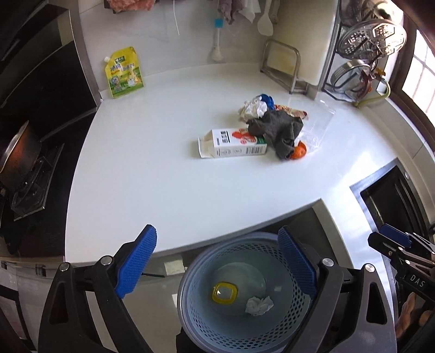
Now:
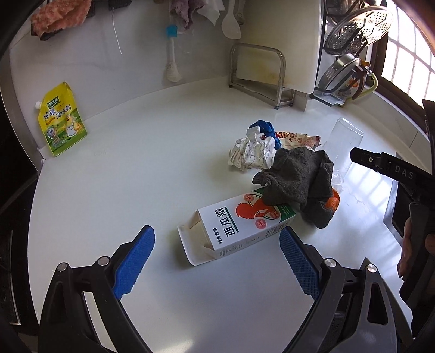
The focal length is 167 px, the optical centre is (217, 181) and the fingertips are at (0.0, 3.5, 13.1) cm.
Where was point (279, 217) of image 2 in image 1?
[255, 142]
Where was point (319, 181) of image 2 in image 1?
[287, 130]
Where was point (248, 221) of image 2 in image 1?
[236, 139]
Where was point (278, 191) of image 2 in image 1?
[255, 125]
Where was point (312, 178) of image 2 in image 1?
[283, 128]
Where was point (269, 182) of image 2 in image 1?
[252, 121]
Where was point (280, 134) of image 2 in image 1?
[279, 107]
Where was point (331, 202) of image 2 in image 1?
[298, 149]
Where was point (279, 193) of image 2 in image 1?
[256, 126]
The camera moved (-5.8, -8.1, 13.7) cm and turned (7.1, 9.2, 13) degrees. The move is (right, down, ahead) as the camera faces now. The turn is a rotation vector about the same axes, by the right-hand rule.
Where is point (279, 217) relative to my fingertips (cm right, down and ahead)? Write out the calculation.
In image 1: (255, 142)
Lens distortion: small
With the camera's turn undone = (255, 142) rotated by (-7.1, -9.2, -13) degrees = (220, 159)
Parallax in x = 220 - 279 = -59 px
Pixels from centre = 220 - 217 = 3 px
Depth = (focal length * move right - pixels from centre * move ahead) / parallax = (167 * (-5.8) - 3 * 13.7) / (-59) = (-968.6 - 41.1) / (-59) = -1009.7 / (-59) = 17.1 cm
Right of the camera: about 6.7 cm
Down from the camera: about 4.0 cm
Offset = (right, down, depth) - fingertips = (6.7, 4.0, 17.1) - (0.0, 3.5, 13.1) = (6.7, 0.5, 4.0) cm
Between the fingers? no
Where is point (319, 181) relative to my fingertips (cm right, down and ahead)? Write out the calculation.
In image 1: (287, 130)
Lens distortion: too large to triangulate
Depth: about 16.5 cm
Right of the camera: about 11.6 cm
Down from the camera: about 0.0 cm
Offset = (right, down, depth) - fingertips = (11.6, 0.0, 16.5) - (0.0, 3.5, 13.1) = (11.6, -3.5, 3.4) cm
Between the fingers? no
